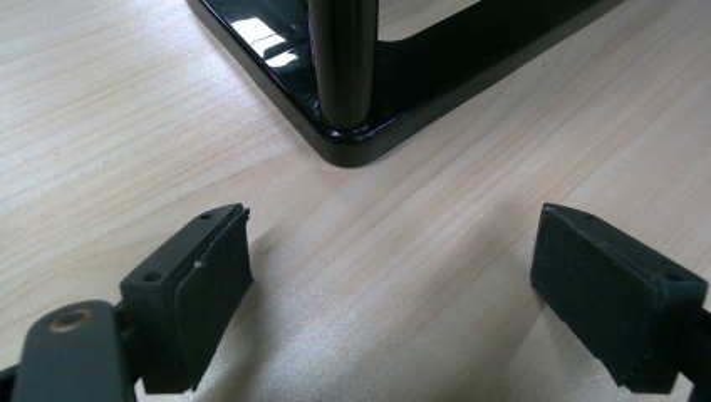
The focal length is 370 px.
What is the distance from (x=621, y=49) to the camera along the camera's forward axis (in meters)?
0.148

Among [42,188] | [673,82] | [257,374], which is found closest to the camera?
[257,374]

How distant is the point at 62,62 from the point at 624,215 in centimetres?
21.0

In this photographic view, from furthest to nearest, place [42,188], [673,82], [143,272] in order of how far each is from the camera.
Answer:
[673,82] > [42,188] > [143,272]

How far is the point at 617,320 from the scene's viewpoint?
2.58 inches

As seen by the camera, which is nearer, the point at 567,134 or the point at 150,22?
the point at 567,134

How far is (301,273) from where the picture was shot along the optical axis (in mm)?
103

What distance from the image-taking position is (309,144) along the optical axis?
4.90 inches

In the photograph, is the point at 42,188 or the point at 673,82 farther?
the point at 673,82

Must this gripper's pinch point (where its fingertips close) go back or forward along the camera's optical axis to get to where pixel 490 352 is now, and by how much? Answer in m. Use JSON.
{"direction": "back", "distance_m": 0.020}

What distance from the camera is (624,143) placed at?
0.413 feet

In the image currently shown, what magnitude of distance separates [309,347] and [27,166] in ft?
0.366

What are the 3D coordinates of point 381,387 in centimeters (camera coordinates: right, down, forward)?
(0.6, 4.6, 9.0)

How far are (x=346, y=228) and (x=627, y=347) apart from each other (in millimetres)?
71

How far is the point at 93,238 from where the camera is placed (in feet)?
0.354

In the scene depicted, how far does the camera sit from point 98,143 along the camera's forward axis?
12.5 cm

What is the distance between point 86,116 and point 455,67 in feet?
0.435

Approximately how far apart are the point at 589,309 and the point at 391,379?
4.8cm

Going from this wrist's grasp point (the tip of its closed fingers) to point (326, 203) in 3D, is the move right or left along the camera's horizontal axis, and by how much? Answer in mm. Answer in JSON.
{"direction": "left", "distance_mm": 19}

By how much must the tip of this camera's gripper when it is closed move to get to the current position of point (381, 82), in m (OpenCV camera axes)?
(-0.001, -0.047, 0.007)

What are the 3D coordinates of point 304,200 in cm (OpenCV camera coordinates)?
(-1.6, 0.0, 11.4)

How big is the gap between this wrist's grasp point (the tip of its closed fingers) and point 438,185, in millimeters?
22

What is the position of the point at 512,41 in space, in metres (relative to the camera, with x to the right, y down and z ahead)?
(0.057, -0.059, 0.133)

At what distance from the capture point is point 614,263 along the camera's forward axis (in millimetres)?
65

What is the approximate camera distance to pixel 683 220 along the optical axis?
112 mm

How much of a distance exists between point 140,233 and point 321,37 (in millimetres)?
78

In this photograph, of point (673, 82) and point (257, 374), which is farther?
point (673, 82)
